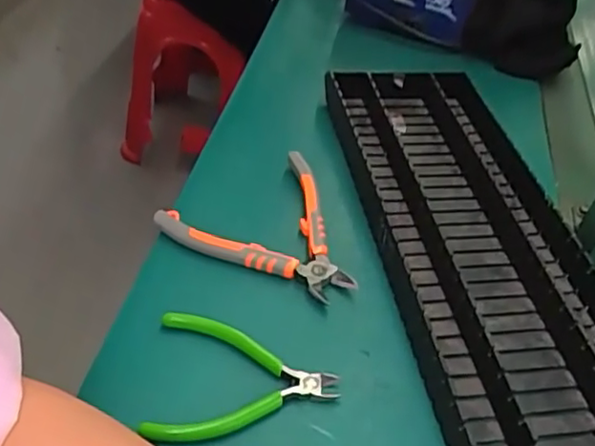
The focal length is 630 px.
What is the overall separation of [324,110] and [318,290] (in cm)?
21.1

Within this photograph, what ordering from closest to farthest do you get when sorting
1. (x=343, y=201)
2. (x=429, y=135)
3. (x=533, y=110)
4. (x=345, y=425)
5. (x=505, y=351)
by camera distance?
(x=345, y=425) → (x=505, y=351) → (x=343, y=201) → (x=429, y=135) → (x=533, y=110)

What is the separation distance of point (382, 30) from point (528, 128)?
197mm

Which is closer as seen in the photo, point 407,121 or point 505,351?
point 505,351

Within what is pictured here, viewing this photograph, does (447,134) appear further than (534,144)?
No

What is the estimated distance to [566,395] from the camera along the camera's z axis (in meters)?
0.393

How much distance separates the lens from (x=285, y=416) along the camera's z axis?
36.7 cm

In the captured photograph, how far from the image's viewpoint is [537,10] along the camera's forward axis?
613 millimetres

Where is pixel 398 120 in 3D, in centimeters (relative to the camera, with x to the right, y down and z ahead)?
(9.5, -9.6, 59.8)

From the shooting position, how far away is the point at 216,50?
1488mm

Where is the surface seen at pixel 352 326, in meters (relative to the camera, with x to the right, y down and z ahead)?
(0.038, 0.071, 0.432)

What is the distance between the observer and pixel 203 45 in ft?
4.923

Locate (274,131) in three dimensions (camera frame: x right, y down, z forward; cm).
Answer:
(-2.2, -8.7, 60.5)

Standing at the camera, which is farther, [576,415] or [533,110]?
[533,110]

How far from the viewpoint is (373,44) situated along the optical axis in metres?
0.726

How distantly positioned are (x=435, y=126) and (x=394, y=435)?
30.6 centimetres

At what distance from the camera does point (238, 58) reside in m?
1.416

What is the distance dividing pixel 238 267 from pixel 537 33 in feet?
1.297

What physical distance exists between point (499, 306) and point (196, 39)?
122.9 centimetres

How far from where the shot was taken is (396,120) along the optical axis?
59.8 cm

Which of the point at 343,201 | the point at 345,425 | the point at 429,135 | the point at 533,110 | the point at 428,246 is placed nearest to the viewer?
the point at 345,425

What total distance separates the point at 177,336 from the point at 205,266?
0.217 feet

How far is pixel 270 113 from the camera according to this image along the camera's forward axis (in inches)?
23.99
